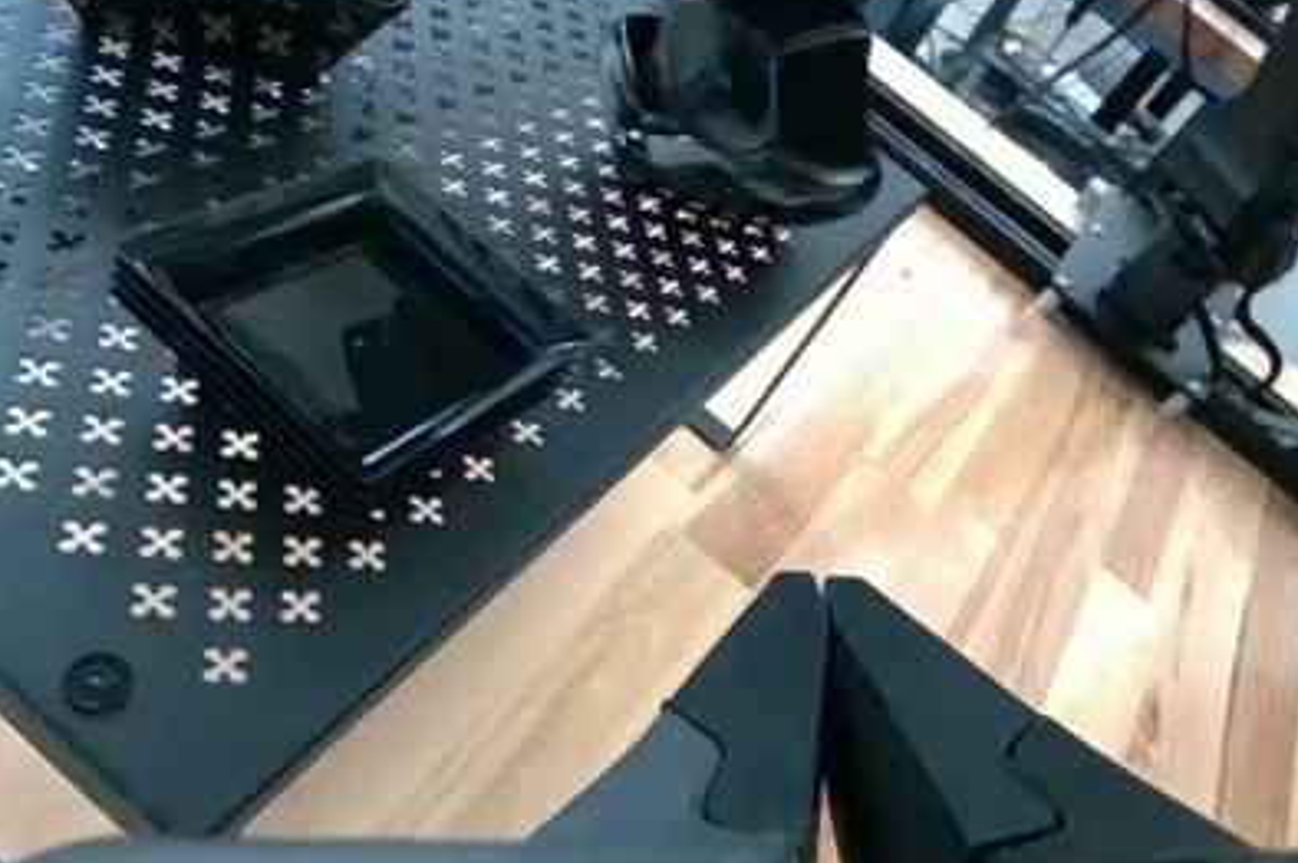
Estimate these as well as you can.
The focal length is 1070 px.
How wide should I open the fingers to get around the glossy black mini plate at (x=354, y=321)?
66 mm
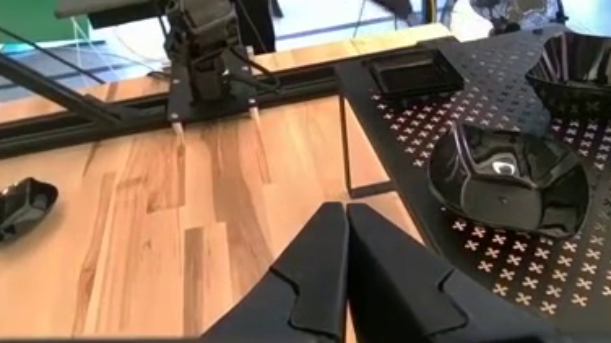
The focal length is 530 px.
How wide should I open the fingers to get around the glossy plate at (x=506, y=174)?
86 mm
